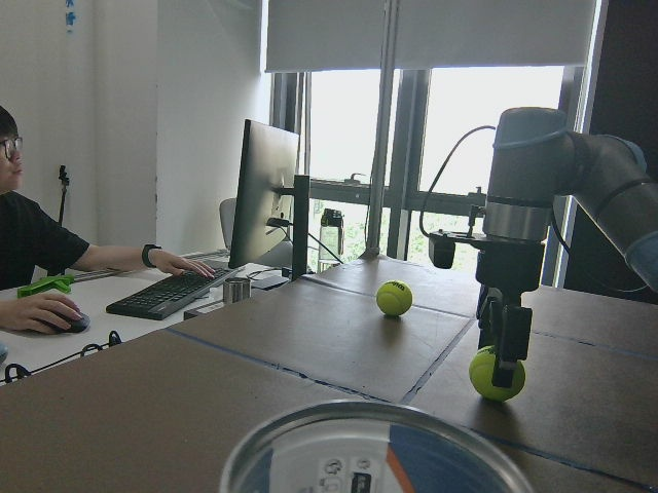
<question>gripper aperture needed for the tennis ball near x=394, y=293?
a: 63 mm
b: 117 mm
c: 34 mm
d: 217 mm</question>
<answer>a</answer>
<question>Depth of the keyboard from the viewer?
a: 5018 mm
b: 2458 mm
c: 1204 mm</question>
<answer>c</answer>
